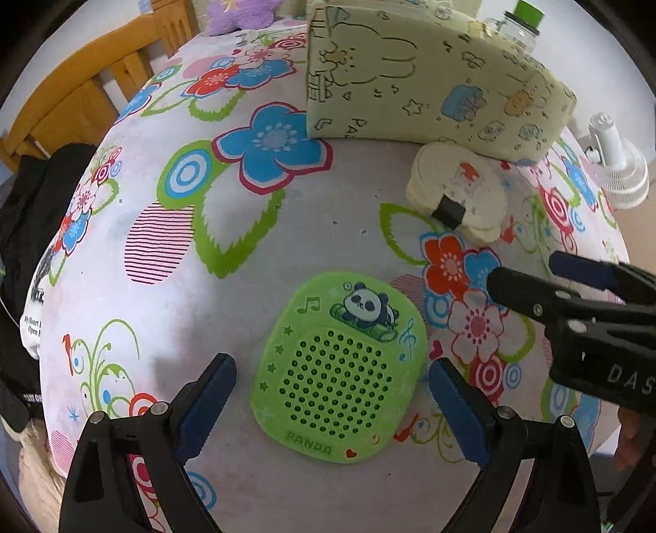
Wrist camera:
The camera sees the point at [504, 128] at a depth of 123 millimeters.
Of the green panda speaker at [338, 369] and the point at [171, 458], the shallower in depth is the point at [171, 458].
From the lens, the point at [443, 187] is about 137 millimeters away.
Looking through the camera, the point at [259, 168] is about 143 millimeters away.
The z-distance from the camera to the point at [300, 198] is 138 millimeters.
The z-distance from the camera to the point at [214, 457] is 99 millimeters.
